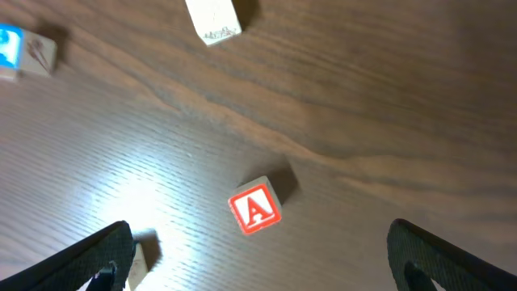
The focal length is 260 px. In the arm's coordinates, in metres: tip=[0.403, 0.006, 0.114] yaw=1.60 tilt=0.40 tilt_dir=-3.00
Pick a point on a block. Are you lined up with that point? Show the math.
Block: pixel (255, 206)
Going straight down, the gripper lands at: (263, 189)
Error right in the picture ≈ -0.005 m
Error up in the picture ≈ -0.012 m
Picture right, in the arm's axes = (cos(yaw), sin(yaw)) = (cos(1.60), sin(1.60)) = (-0.029, 1.000)
Picture up, in the arm's axes = (-sin(yaw), cos(yaw)) = (-1.000, -0.029)
Move = error right * picture right + error up * picture up = -0.005 * (-0.029, 1.000) + (-0.012) * (-1.000, -0.029) = (0.012, -0.005) m
Goal = tip + move = (0.403, 0.006) + (0.012, -0.005) = (0.415, 0.001) m
Length of the move = sqrt(0.012^2 + (-0.005)^2) = 0.013 m
Lined up (within 0.02 m)? 0.013 < 0.02, so yes
